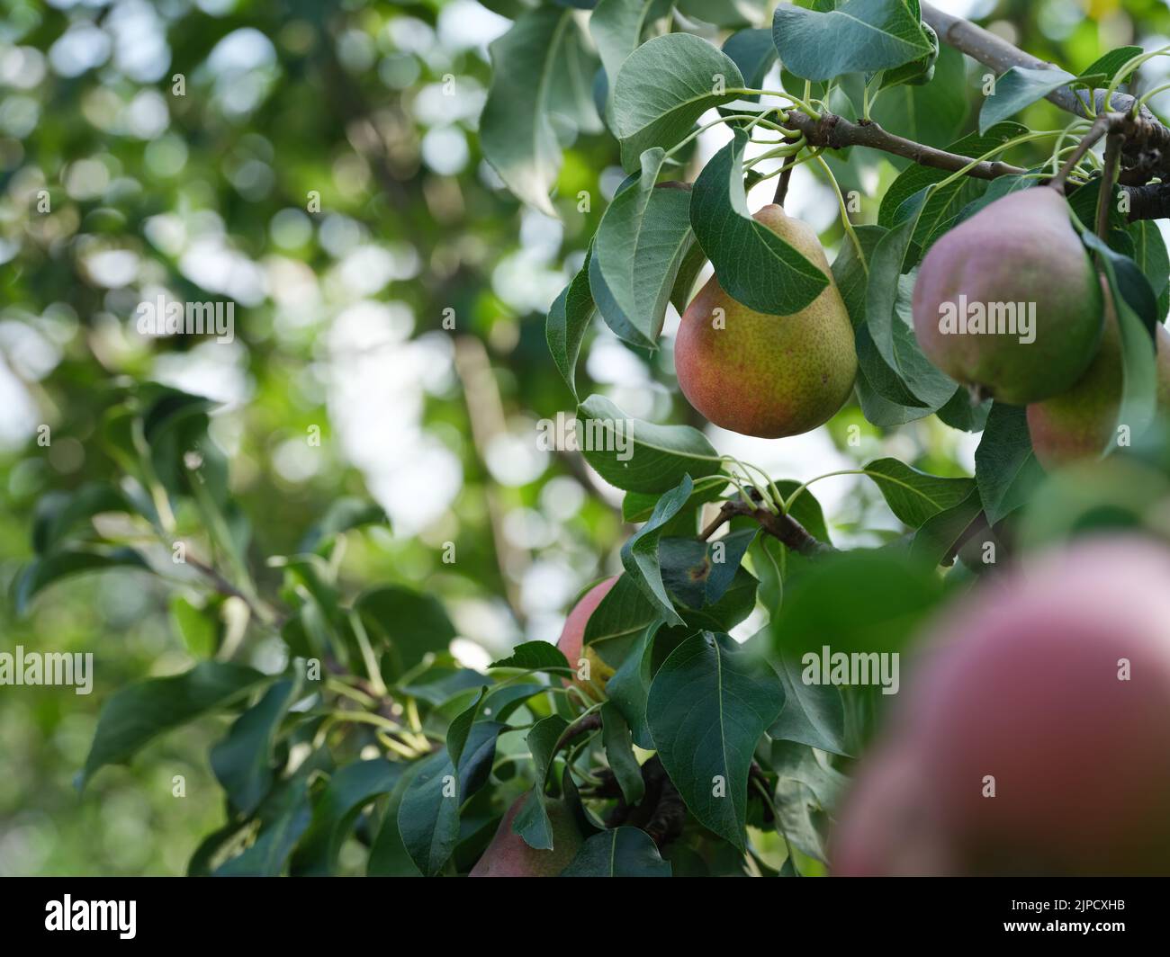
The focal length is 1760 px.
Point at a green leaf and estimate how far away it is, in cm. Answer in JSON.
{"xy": [712, 726], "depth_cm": 62.6}
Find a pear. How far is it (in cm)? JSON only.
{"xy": [768, 353], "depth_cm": 64.6}
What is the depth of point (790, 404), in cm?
65.4
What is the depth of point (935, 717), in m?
0.34
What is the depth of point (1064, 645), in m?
0.34
